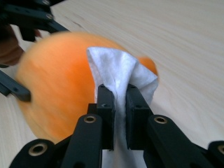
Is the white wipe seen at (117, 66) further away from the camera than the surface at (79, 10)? No.
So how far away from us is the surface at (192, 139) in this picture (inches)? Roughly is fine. The depth is 7 inches.
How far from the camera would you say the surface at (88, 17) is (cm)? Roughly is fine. 40 centimetres from the camera.
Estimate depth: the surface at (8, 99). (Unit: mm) Looks like 242 millimetres.
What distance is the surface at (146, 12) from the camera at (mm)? Maybe 375 millimetres.
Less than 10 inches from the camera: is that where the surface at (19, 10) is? Yes.
